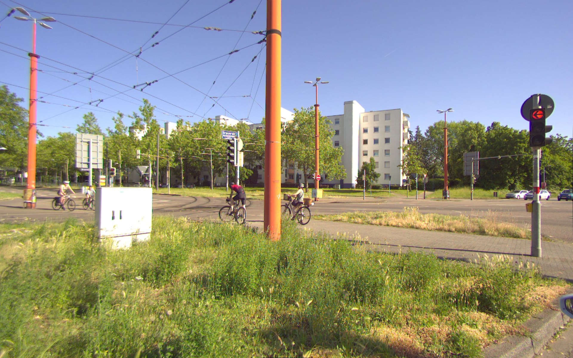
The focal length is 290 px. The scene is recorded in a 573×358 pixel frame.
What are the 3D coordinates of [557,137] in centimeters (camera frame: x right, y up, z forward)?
(6403, 1002, 6994)

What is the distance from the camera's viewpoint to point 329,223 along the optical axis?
11.6 meters

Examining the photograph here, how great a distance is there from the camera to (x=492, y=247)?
716 cm

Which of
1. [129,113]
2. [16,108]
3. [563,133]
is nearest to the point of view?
[129,113]

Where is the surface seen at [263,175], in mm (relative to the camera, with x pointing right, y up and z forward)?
(-650, 131, 7602)

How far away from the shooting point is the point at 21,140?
183 ft

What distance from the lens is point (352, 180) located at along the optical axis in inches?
2774

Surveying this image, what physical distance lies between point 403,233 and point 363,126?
6793 cm

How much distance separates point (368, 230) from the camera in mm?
9650

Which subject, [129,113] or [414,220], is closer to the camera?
[414,220]

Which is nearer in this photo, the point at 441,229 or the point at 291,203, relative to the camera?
the point at 441,229

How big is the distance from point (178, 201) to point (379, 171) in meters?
55.2

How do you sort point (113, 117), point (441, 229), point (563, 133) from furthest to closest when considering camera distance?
point (563, 133)
point (113, 117)
point (441, 229)

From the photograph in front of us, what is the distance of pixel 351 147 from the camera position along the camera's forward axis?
70465mm

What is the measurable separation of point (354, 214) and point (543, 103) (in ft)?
26.5

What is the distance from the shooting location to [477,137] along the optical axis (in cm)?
6335

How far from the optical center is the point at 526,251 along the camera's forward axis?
6.66 meters

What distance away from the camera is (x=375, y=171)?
194 feet

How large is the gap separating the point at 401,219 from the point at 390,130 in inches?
2496

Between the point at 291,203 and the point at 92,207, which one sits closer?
the point at 92,207

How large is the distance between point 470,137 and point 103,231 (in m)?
84.1

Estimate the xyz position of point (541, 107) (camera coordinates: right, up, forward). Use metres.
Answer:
(5.71, 1.59, 6.63)

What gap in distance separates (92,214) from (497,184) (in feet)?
228
